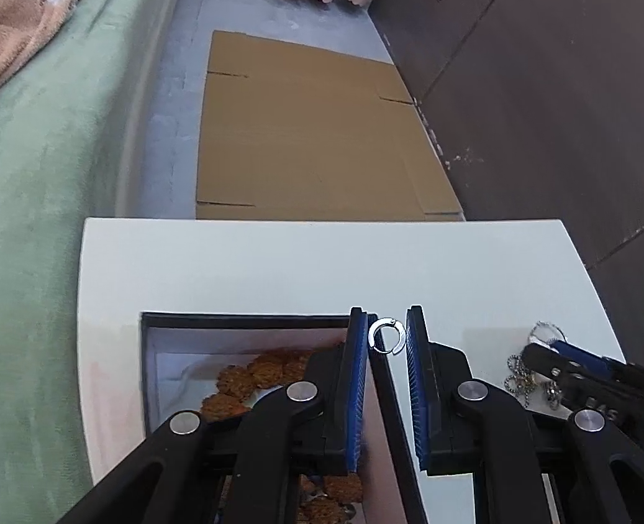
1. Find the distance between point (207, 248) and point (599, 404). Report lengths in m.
It's about 0.24 m.
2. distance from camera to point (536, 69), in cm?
Close to 72 cm.
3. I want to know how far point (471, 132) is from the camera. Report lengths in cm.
The depth is 96 cm.
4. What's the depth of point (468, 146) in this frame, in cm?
Point (468, 146) sits about 97 cm away.
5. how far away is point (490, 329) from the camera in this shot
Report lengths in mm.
Roughly 268 mm from the viewpoint.
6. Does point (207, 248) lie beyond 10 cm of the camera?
Yes.
